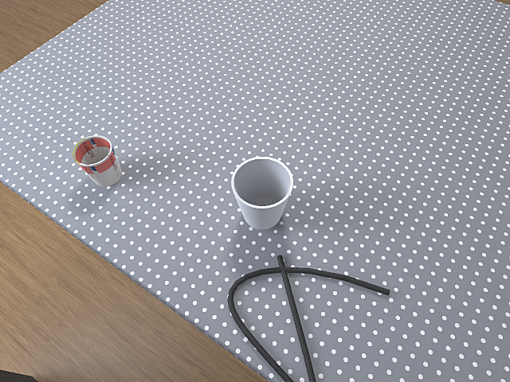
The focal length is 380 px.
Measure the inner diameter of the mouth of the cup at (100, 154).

1.9 inches

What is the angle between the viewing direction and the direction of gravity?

32 degrees

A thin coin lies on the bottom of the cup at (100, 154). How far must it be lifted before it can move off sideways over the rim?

2.2 inches

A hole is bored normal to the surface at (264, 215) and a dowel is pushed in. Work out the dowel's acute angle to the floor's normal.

82 degrees

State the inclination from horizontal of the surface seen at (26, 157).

0 degrees

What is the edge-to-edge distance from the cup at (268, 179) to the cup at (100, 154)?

6.8 inches

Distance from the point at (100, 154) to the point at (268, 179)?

9.7 inches

